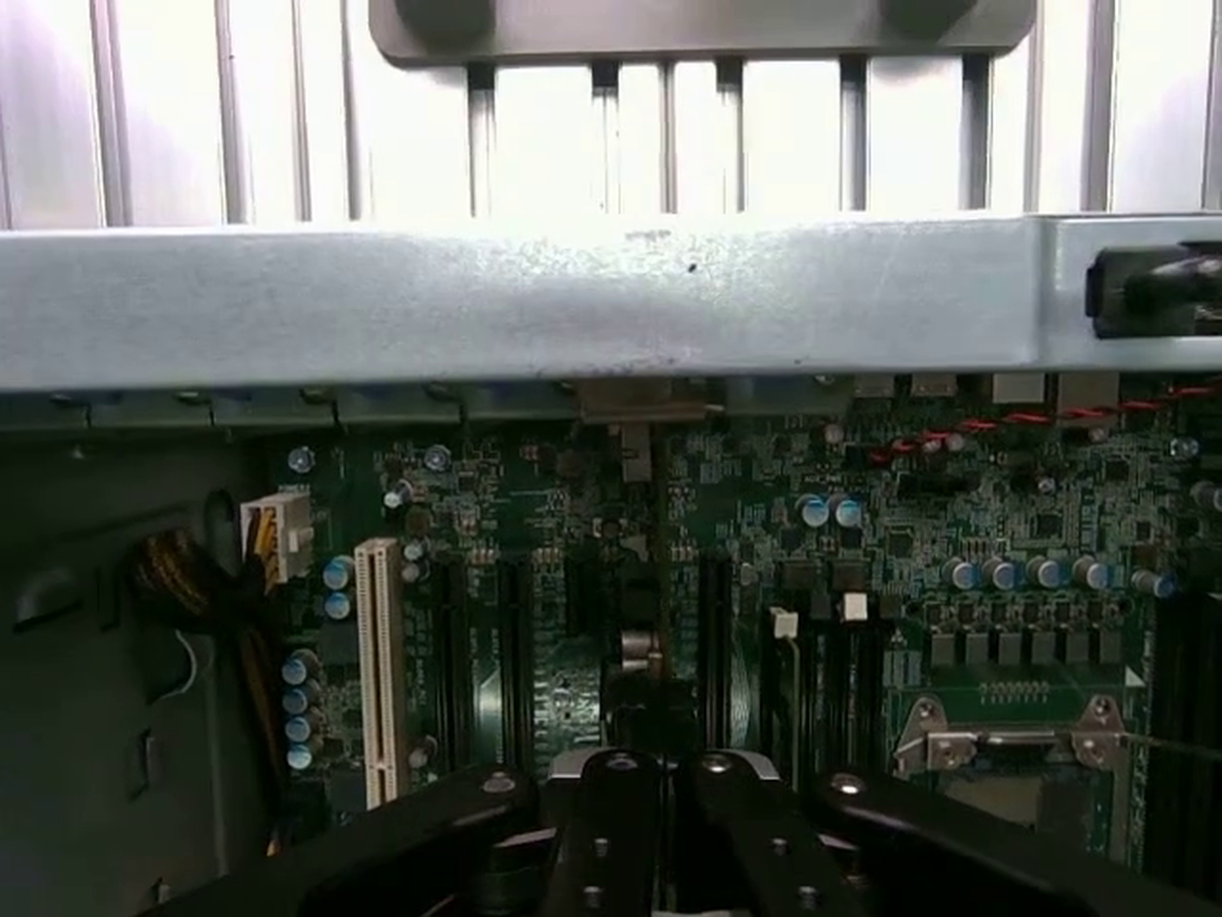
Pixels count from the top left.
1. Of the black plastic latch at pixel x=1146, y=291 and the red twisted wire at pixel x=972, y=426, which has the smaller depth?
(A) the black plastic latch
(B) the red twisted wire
(A)
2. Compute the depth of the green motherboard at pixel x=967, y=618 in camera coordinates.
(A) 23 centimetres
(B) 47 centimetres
(A)
